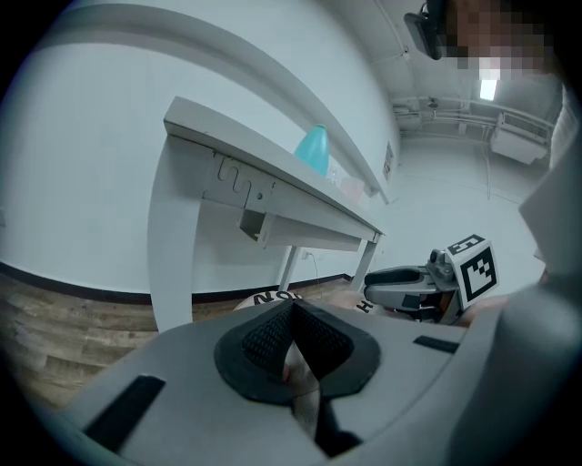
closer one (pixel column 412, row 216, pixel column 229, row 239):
Pixel column 229, row 239
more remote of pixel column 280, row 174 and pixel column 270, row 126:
Pixel column 270, row 126
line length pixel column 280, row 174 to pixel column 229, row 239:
28.6 inches
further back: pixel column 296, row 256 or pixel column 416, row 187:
Pixel column 416, row 187
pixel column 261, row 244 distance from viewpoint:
10.3 inches
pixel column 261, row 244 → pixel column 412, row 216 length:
114.9 inches
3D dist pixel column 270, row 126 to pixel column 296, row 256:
35.4 inches
